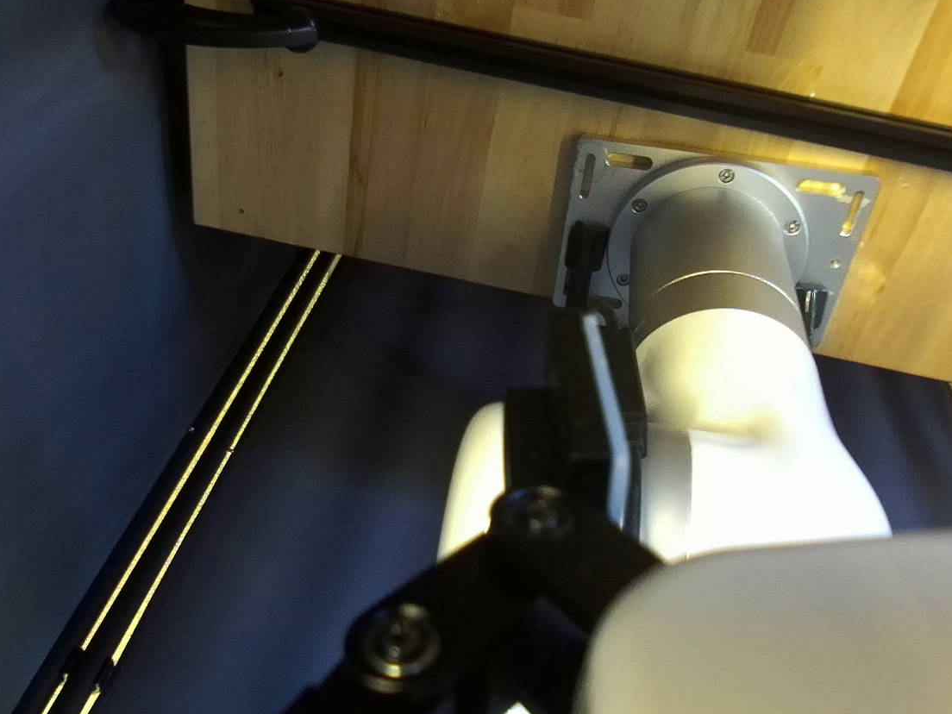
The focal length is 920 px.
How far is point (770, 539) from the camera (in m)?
0.338
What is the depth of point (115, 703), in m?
0.645
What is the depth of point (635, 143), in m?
0.558
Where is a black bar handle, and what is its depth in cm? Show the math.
Pixel: (153, 15)
Endpoints: (109, 8), (318, 35)
Size in the image = sqrt((318 - 109)^2 + (35 - 8)^2) = 211 px
Real size ≈ 11.9 cm
Depth = focal length * real size / size in the image = 920 * 11.9 / 211 = 51.9 cm
